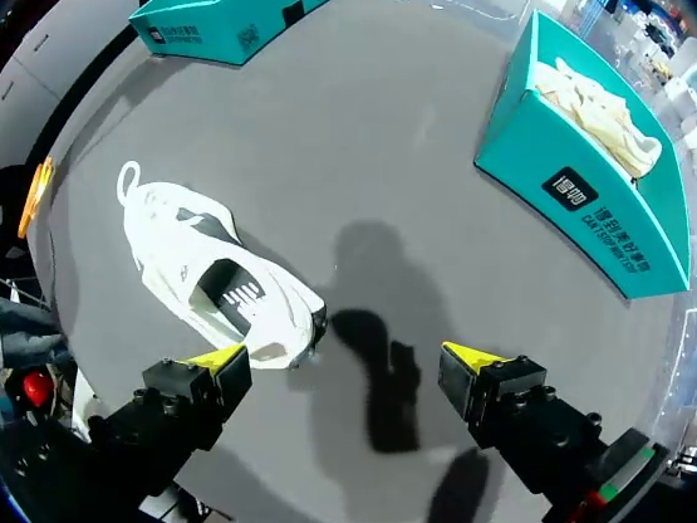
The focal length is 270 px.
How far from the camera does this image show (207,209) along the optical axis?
10.40 inches

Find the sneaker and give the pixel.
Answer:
(207,279)

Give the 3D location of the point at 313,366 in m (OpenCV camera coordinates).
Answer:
(-0.036, 0.110, 0.263)

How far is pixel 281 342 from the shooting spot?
17.8 cm

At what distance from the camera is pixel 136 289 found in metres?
0.280

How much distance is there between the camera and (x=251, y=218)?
0.290 m

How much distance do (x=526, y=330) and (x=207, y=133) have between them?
49.5 centimetres

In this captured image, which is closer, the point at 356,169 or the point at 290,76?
the point at 356,169

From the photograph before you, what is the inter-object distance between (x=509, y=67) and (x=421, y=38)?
0.531ft

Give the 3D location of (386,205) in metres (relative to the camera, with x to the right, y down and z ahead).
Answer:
(0.042, -0.061, 0.287)

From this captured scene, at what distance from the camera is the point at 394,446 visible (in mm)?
244

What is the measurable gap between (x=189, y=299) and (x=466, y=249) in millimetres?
278

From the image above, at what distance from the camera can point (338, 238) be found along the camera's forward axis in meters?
0.283

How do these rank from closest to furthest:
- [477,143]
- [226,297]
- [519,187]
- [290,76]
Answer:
1. [226,297]
2. [519,187]
3. [477,143]
4. [290,76]

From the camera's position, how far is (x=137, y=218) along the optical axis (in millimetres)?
224

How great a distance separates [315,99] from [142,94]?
0.399m

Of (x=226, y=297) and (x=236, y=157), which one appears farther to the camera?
(x=236, y=157)

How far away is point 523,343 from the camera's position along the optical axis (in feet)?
0.843
